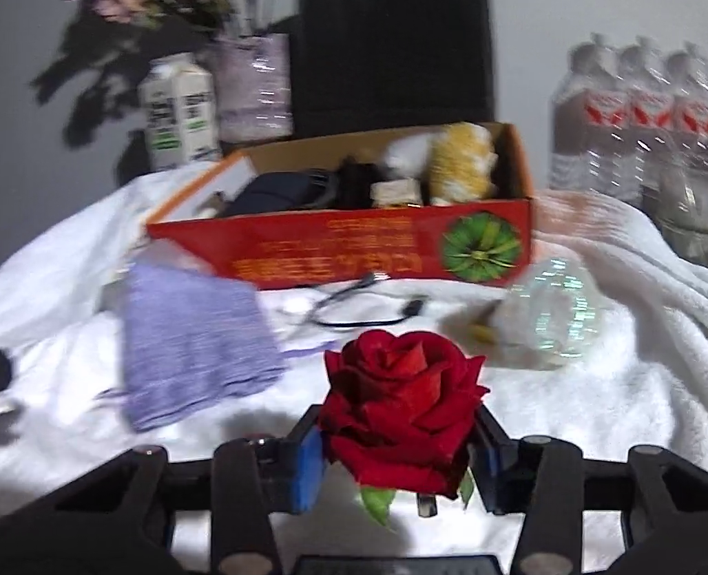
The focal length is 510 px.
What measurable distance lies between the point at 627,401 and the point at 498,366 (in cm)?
8.0

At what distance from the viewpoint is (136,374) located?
275mm

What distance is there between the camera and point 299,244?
397 millimetres

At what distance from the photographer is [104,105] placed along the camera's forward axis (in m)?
0.909

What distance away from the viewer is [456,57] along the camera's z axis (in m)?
0.549

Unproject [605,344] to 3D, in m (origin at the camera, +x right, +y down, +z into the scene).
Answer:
(0.152, 0.035, 0.285)

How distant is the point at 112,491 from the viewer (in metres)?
0.079

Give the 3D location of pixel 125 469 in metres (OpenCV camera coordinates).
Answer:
(-0.042, 0.032, 0.082)

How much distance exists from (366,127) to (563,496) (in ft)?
1.999

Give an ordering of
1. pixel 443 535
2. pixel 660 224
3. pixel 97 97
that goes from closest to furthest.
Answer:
pixel 443 535 < pixel 660 224 < pixel 97 97

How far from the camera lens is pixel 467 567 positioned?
5.5 centimetres

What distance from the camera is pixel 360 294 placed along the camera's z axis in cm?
38.6

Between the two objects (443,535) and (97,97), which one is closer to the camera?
(443,535)

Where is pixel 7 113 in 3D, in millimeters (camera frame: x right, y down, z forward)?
(-888, -438, 1031)

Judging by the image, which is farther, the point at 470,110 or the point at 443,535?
the point at 470,110

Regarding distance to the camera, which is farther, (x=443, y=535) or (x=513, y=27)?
(x=513, y=27)

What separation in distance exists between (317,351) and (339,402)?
183 mm

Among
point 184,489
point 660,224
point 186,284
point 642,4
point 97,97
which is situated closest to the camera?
point 184,489

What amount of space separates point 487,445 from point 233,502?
58mm

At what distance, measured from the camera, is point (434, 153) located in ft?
1.575

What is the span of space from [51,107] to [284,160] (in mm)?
754

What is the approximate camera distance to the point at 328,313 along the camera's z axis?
1.203 ft

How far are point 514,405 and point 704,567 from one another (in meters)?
0.206
